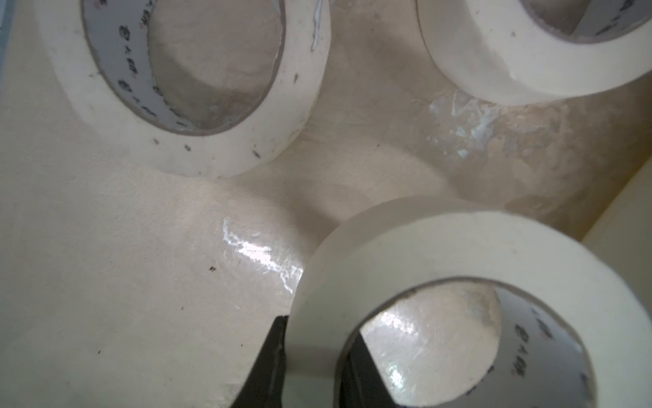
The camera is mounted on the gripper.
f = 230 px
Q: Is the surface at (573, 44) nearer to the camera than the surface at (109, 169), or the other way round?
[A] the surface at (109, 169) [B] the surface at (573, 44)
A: B
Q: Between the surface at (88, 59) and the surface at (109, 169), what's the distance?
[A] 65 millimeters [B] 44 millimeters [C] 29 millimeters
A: A
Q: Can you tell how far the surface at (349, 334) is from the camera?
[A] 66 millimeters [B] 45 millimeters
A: A
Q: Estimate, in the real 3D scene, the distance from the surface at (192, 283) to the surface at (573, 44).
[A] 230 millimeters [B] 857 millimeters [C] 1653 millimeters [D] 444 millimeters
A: A
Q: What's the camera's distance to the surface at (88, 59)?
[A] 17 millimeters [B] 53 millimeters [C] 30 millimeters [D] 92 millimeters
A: D
